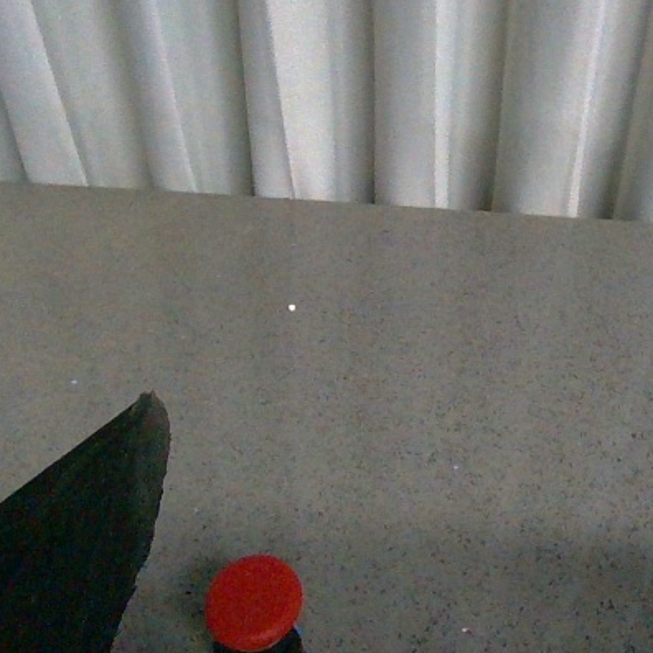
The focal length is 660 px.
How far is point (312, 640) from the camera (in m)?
0.30
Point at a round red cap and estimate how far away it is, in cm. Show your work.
Pixel: (256, 602)
Edge pixels: (206, 604), (300, 604)
Apparent size = 300 - 206 = 94 px
Actual size ~ 3.6 cm
Distance = focal length * actual size / apparent size = 660 * 3.6 / 94 = 25.3 cm
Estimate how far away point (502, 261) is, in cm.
62.3
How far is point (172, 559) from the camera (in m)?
0.34
